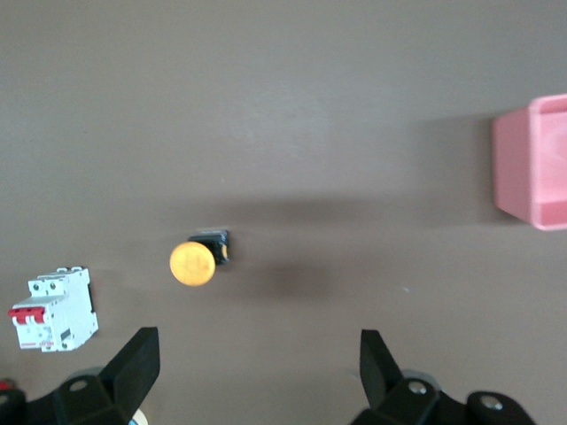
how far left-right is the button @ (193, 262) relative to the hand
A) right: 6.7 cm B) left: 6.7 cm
B)
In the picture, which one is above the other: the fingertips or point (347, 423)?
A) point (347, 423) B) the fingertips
B)
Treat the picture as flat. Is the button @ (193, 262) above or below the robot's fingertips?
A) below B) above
B)
